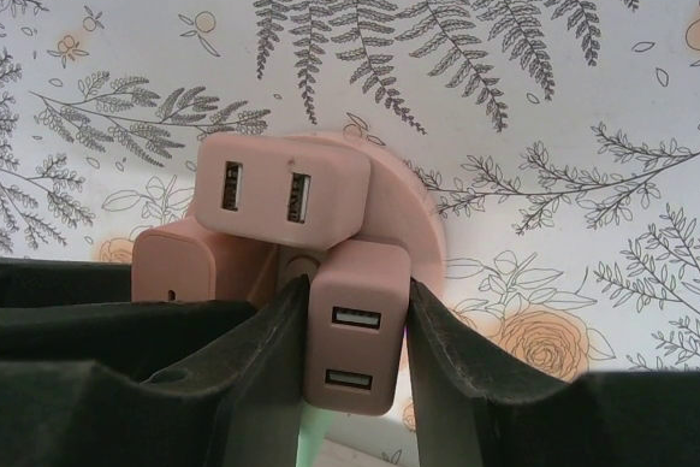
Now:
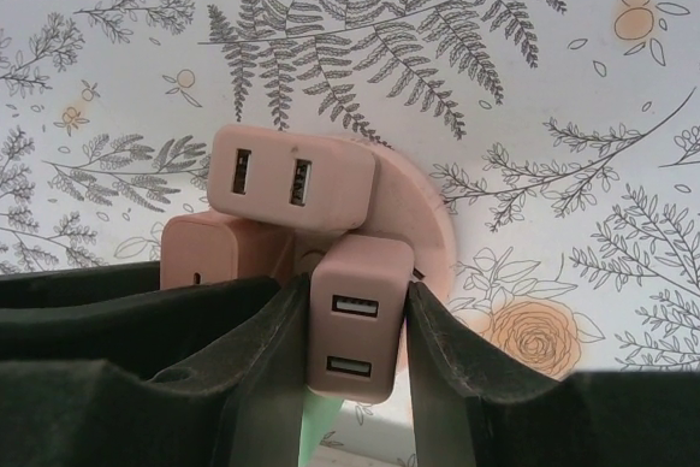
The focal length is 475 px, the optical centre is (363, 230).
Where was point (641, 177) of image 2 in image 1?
[683, 198]
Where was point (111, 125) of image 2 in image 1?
[113, 63]
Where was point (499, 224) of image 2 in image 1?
[527, 227]
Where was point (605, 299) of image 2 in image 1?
[623, 318]
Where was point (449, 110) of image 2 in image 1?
[493, 98]
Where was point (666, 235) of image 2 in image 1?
[698, 261]
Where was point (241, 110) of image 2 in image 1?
[263, 66]
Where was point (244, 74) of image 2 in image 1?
[273, 26]
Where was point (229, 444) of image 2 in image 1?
on the gripper
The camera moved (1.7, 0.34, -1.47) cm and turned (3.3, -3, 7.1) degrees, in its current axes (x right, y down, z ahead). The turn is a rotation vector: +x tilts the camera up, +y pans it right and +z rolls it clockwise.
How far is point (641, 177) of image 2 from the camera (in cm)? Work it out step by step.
Same point in image 1: (683, 198)
Lens distortion: small
Without the rotation = (683, 198) rotated by (-3.3, 3, -7.1) degrees = (714, 183)
Parallax in x = 714 - 641 = 73 px
Pixels from centre = 714 - 363 = 351 px
Depth = (focal length × move right - pixels from centre × move ahead) / parallax = (475 × 1.7 - 351 × (-1.47)) / 73 = (807.5 - (-515.97)) / 73 = 1323.47 / 73 = 18.1 cm
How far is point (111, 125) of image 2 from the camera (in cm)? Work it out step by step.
Same point in image 1: (113, 63)
Lens distortion: small
Without the rotation = (113, 63) rotated by (-3.3, 3, -7.1) degrees = (132, 126)
Parallax in x = 132 - 111 = 21 px
Pixels from centre = 132 - 363 = -231 px
Depth = (focal length × move right - pixels from centre × move ahead) / parallax = (475 × 1.7 - (-231) × (-1.47)) / 21 = (807.5 - 339.57) / 21 = 467.93 / 21 = 22.3 cm
